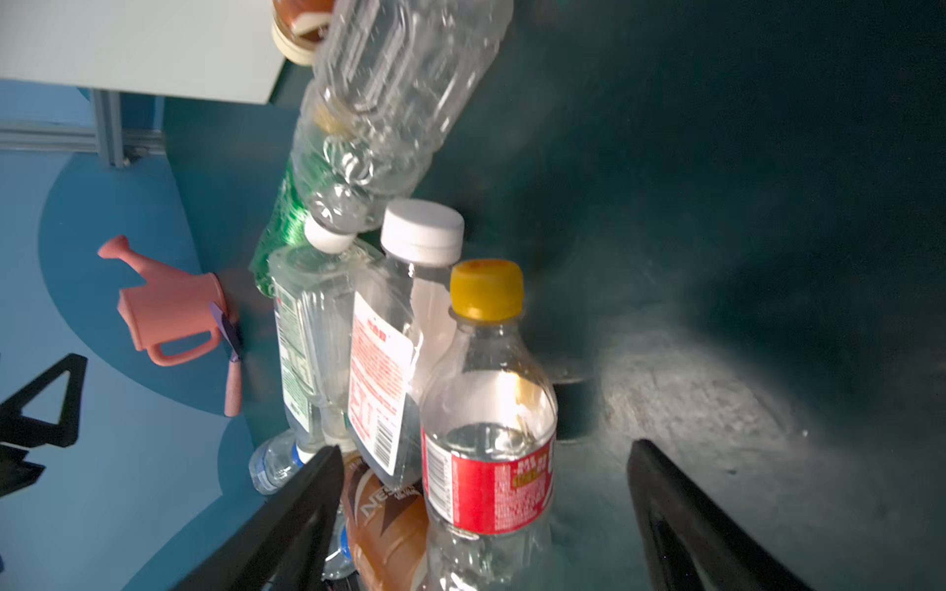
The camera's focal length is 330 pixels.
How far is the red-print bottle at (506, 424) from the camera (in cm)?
13.2
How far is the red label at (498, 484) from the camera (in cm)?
13.6
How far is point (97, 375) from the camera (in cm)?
56.3
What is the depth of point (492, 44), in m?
0.126
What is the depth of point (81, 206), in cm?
59.4
